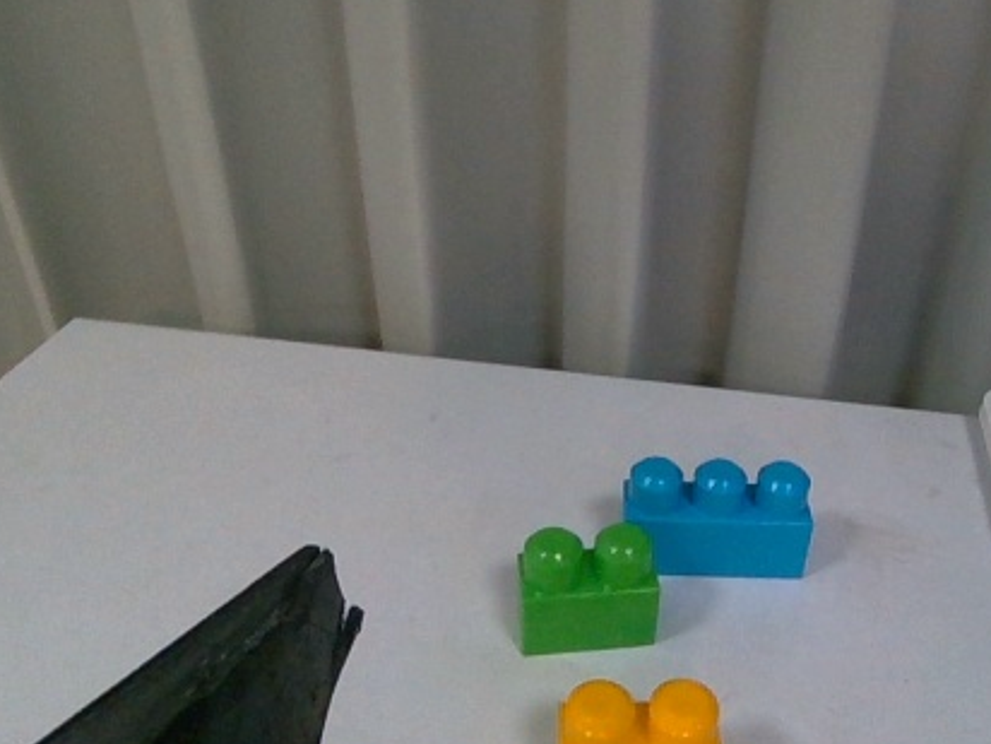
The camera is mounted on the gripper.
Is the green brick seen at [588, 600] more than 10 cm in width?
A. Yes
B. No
B. No
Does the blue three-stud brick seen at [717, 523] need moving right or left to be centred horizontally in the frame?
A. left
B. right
A. left
